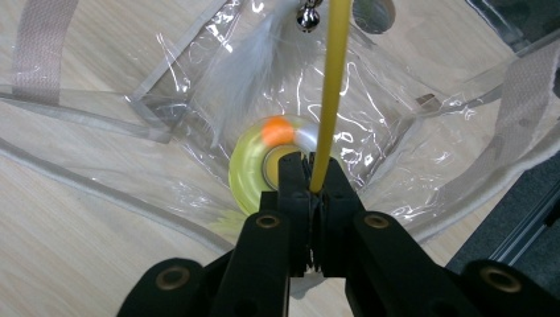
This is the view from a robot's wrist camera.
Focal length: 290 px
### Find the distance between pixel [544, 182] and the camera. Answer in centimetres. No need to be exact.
102 cm.

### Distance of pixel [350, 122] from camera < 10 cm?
No.

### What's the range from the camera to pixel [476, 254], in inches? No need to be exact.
39 in.

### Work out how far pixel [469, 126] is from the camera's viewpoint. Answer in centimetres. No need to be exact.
32 cm.

